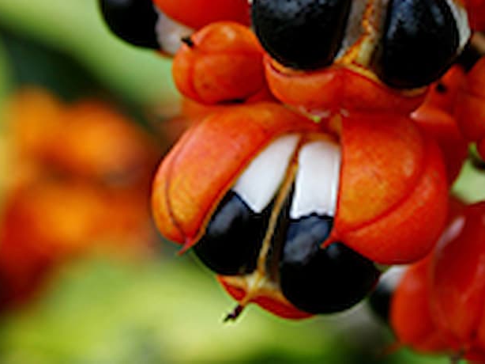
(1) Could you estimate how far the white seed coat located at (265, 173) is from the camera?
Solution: 18.3 centimetres.
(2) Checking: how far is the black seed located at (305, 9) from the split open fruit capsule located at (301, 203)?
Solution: 2.4 centimetres.
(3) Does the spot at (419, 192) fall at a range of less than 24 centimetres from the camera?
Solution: Yes.
